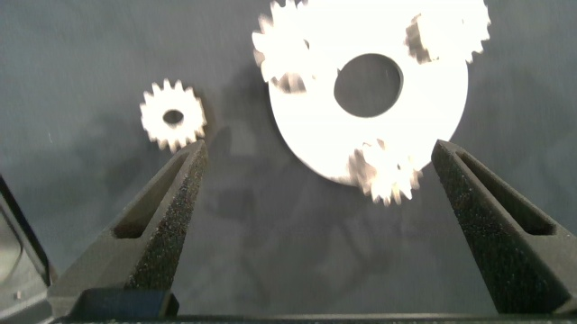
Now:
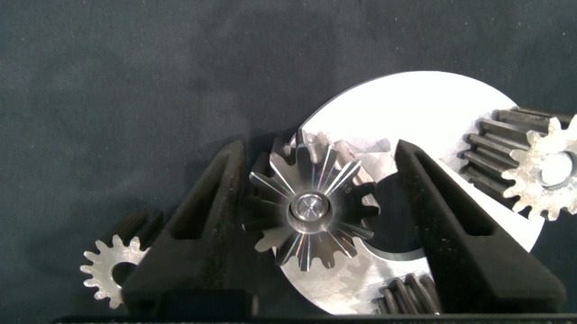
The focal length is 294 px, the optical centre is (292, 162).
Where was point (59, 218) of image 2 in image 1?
[119, 91]
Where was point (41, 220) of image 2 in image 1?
[106, 93]
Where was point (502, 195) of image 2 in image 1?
[423, 45]
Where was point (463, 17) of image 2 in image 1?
out of view
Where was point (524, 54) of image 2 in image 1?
out of view
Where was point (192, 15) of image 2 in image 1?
out of view
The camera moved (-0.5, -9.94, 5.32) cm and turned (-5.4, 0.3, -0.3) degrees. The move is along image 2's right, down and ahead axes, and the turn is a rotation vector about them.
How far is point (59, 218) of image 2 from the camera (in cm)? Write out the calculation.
Match in image 1: (119, 91)
Lens distortion: small
With the camera's turn undone = (119, 91) rotated by (5.4, -0.3, 0.3) degrees = (112, 60)
Parallax in y = 60 - 218 = -158 px
Pixels from centre = 60 - 162 = -102 px
Depth = (focal length * move down - pixels from centre * move ahead) / parallax = (294 * (-9.94) - (-102) * 5.32) / (-158) = (-2922.36 - (-542.64)) / (-158) = -2379.72 / (-158) = 15.1 cm
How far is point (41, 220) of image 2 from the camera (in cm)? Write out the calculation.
Match in image 1: (106, 93)
Lens distortion: small
With the camera's turn undone = (106, 93) rotated by (5.4, -0.3, 0.3) degrees = (99, 62)
Parallax in y = 62 - 220 = -158 px
Pixels from centre = 62 - 162 = -100 px
Depth = (focal length * move down - pixels from centre * move ahead) / parallax = (294 * (-9.94) - (-100) * 5.32) / (-158) = (-2922.36 - (-532)) / (-158) = -2390.36 / (-158) = 15.1 cm
